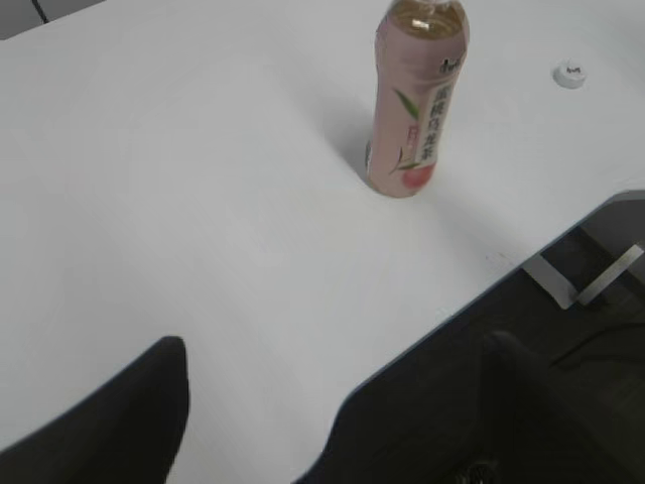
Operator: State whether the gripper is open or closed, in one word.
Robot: Open
Operator: Guess how far the cap at (569, 76) is from the lens.
Robot: 475 millimetres
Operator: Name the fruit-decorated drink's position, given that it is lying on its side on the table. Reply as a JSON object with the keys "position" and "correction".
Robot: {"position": "upright", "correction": "The drink is standing upright on the table, not lying on its side."}
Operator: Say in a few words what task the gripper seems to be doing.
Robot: Possibly reaching for a drink
